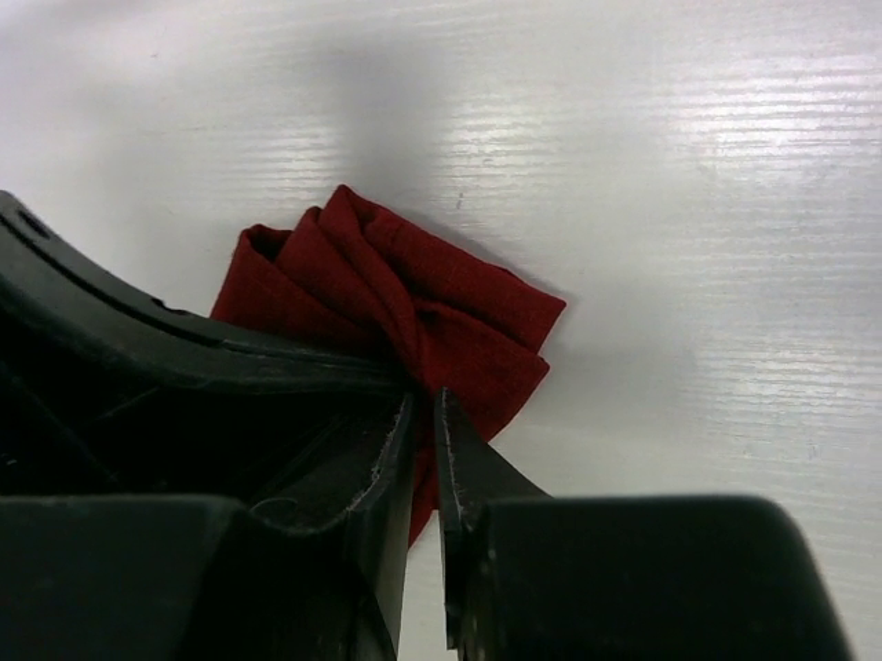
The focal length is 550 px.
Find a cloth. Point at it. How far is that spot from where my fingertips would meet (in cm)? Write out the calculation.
Where the fingertips would meet: pixel (424, 405), depth ≈ 14.9 cm
Cloth: pixel (363, 282), depth ≈ 15.6 cm
Ahead = object depth - fingertip depth = 15.6 - 14.9 = 0.7 cm
Right of the fingertips ≈ -1.8 cm
Down from the fingertips ≈ -3.4 cm
Total distance = sqrt(ahead^2 + right^2 + down^2) = sqrt(0.7^2 + (-1.8)^2 + (-3.4)^2) = 3.9 cm
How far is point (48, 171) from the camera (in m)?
0.21
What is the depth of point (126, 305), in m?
0.12
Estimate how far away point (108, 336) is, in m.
0.10
